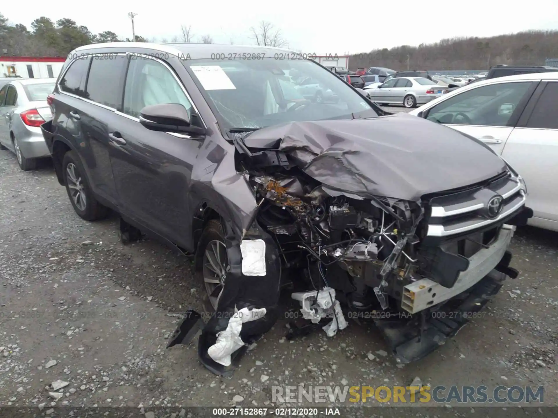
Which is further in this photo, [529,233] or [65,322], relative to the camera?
[529,233]

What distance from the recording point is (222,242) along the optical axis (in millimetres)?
2656

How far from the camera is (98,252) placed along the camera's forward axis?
164 inches

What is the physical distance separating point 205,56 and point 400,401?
112 inches

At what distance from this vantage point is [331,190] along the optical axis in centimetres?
231

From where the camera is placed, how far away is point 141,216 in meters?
3.48

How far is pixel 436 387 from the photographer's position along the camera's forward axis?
2.38 m

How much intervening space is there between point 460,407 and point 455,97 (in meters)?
3.48

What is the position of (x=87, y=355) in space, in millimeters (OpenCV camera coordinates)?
(-1305, 998, 2695)

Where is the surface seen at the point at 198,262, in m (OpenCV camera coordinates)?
(-0.61, 0.41, 3.00)

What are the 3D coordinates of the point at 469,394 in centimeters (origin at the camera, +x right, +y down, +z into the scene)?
(112, 109, 234)

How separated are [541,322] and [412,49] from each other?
83786 millimetres

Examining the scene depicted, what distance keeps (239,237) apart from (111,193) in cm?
211

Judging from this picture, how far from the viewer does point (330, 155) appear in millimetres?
2393

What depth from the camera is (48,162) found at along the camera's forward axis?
7859mm

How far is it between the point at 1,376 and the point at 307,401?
1957 mm

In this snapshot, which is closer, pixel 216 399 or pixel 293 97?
pixel 216 399

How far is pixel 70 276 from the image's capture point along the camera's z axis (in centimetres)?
370

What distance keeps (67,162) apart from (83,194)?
0.43 m

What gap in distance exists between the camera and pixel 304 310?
2656mm

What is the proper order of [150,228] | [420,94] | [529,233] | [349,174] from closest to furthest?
[349,174], [150,228], [529,233], [420,94]

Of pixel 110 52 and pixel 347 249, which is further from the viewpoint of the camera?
pixel 110 52

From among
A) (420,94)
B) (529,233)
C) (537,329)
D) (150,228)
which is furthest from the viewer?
(420,94)
